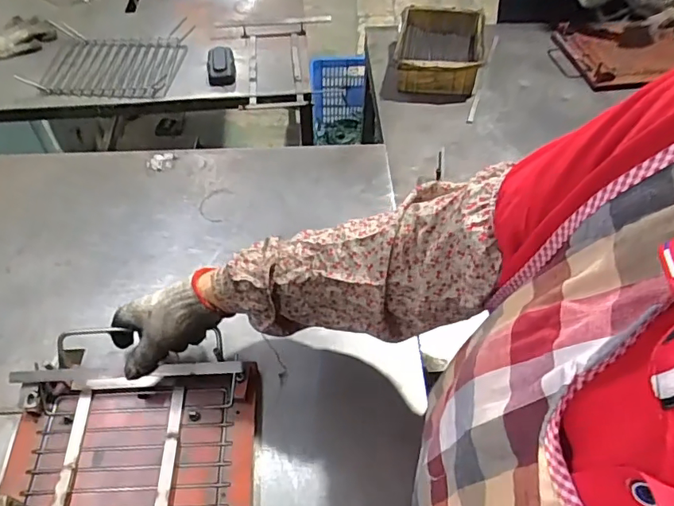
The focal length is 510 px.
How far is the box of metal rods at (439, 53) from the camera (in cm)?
112.2
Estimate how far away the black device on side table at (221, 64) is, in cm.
98.5
